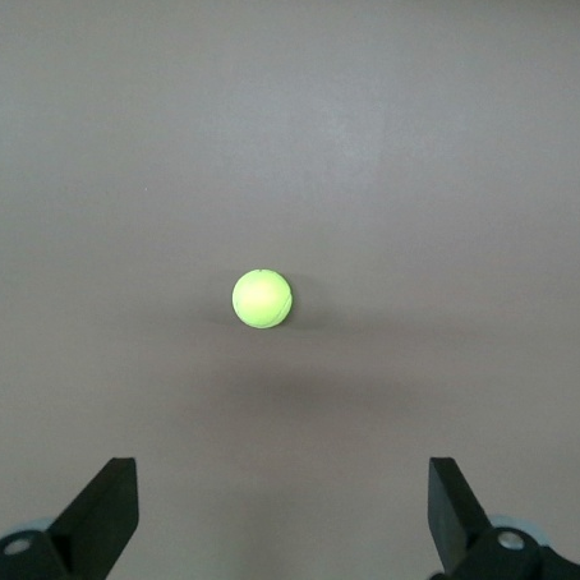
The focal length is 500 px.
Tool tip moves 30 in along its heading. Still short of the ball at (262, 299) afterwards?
nope

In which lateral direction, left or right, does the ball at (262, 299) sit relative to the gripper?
left

